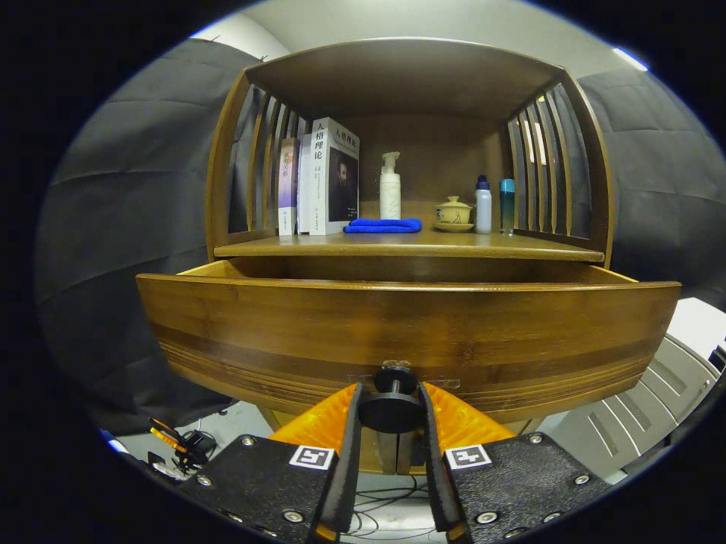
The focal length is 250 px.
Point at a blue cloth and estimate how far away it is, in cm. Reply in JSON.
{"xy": [361, 225], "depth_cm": 45.7}
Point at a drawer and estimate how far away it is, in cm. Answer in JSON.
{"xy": [532, 333], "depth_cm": 12.6}
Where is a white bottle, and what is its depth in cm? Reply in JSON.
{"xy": [388, 178], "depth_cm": 46.8}
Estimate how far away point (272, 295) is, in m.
0.134
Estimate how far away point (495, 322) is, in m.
0.126
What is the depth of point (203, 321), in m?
0.150
